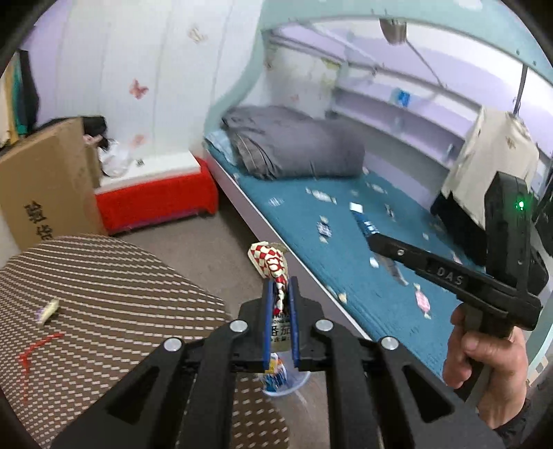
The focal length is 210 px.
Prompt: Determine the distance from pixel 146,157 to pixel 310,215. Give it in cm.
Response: 118.0 cm

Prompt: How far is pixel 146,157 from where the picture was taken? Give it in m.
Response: 1.210 m

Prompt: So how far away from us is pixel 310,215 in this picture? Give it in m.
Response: 0.936 m

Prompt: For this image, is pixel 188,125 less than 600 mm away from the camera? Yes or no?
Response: no

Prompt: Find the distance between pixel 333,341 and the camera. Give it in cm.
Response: 6.5 cm

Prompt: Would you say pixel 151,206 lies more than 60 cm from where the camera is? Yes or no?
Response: yes

